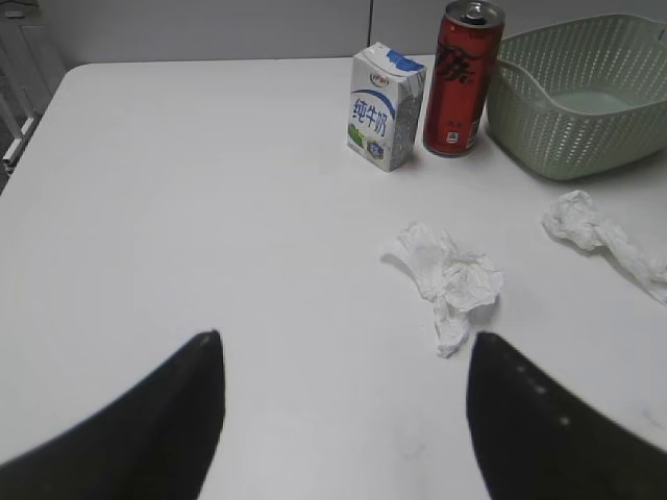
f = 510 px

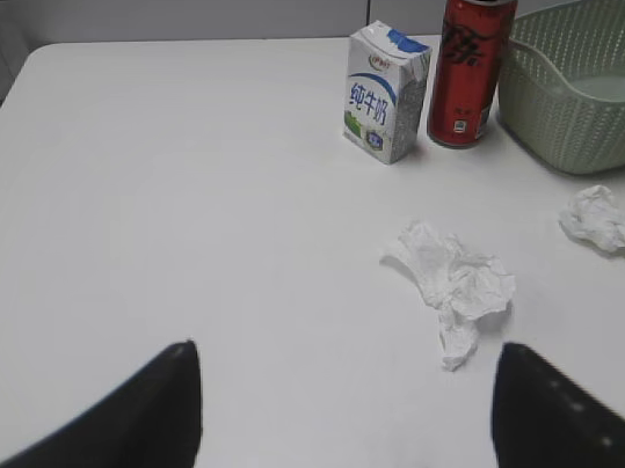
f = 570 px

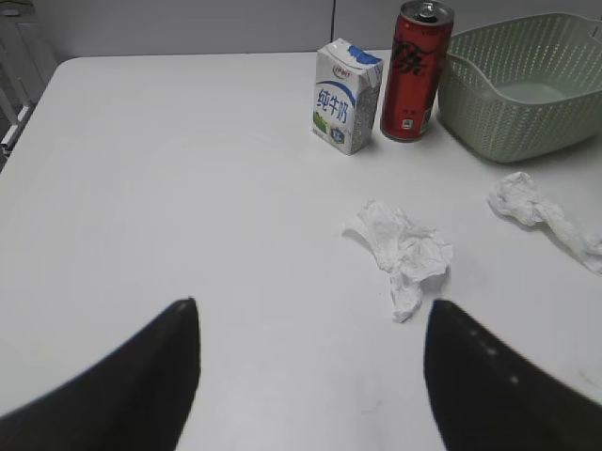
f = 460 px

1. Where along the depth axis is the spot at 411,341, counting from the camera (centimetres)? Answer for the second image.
Maybe 40.6 centimeters.
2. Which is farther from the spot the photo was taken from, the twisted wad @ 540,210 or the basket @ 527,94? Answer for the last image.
My answer is the basket.
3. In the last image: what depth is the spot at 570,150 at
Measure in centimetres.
It's about 55.0 centimeters away.
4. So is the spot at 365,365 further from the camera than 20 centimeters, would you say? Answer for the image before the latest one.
yes
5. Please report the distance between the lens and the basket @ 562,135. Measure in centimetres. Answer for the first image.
Roughly 47.2 centimeters from the viewpoint.
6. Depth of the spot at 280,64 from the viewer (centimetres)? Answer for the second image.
The spot at 280,64 sits about 66.0 centimeters away.
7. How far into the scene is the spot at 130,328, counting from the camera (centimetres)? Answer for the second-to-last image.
Maybe 41.7 centimeters.
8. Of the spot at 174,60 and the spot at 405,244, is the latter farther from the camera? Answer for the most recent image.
no
